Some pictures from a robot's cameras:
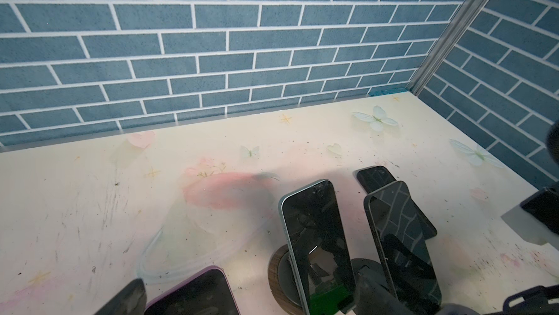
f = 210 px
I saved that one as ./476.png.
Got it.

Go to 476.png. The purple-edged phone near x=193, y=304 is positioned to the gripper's left.
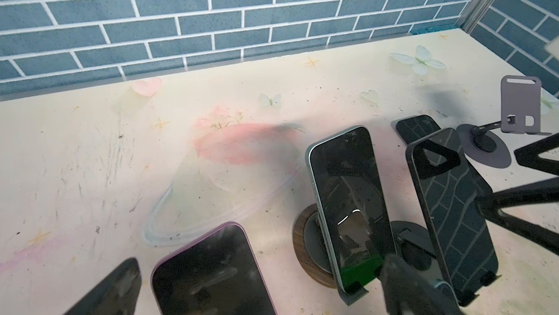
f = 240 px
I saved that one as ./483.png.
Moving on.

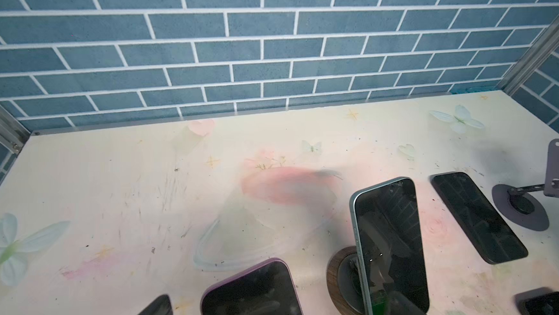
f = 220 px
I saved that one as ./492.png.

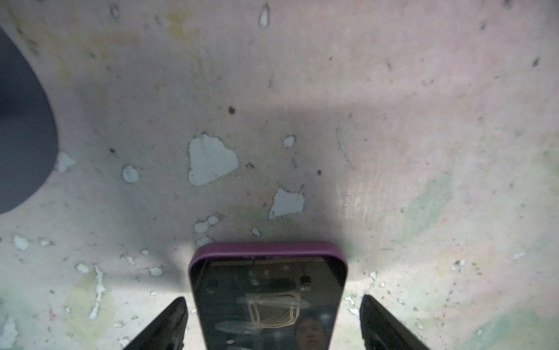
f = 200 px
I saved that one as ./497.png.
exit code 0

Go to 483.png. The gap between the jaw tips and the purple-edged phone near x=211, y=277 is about 4.0 in.
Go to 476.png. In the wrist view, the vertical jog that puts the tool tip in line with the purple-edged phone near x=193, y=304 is 3.4 in down.
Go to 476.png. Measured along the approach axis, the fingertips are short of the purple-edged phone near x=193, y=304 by 1.9 in.
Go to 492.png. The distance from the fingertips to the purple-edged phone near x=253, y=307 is 3.3 in.
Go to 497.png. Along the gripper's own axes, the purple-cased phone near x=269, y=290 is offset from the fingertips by 0.0 in to the left, 0.3 in up and 0.1 in forward.
